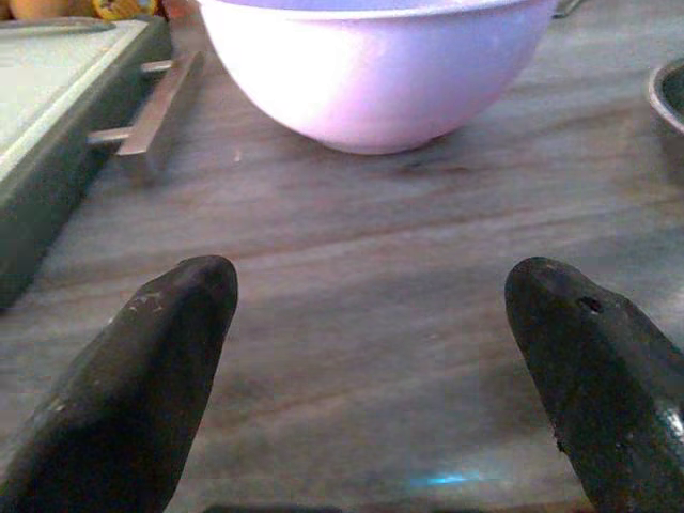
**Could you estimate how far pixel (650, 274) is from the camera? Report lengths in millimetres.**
Pixel (650, 274) appears at a camera distance of 128 mm.

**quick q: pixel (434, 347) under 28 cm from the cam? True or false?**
True

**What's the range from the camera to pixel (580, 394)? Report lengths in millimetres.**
From the lens, pixel (580, 394) is about 71 mm away.

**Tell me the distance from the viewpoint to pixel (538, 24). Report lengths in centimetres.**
Seen from the camera, pixel (538, 24) lies at a depth of 14.0 cm.

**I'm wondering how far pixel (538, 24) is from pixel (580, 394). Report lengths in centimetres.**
Between pixel (580, 394) and pixel (538, 24), the distance is 12.3 cm.

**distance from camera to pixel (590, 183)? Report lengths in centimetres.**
The z-distance from the camera to pixel (590, 183) is 16.1 cm.

